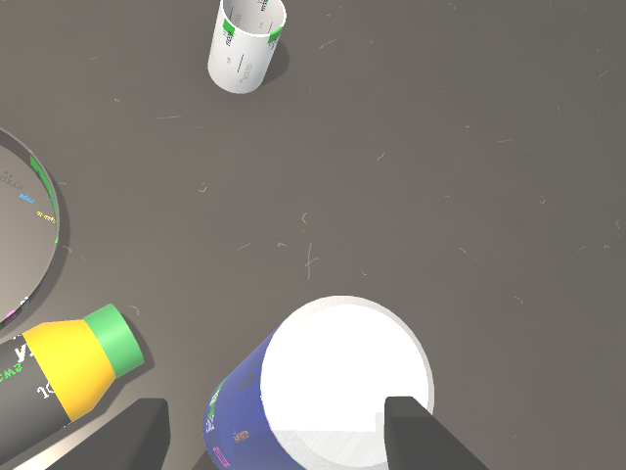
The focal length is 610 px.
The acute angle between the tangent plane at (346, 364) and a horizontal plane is 0 deg.
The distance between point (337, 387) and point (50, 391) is 13 cm.
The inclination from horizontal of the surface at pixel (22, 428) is 46 deg.
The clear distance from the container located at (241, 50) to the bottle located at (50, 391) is 15 cm.
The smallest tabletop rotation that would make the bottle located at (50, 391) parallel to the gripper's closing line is 35 deg.
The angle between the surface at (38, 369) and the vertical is 88 deg.
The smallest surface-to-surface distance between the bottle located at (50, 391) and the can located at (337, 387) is 3 cm.
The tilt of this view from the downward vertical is 28 deg.
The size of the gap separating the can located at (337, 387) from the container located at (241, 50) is 16 cm.
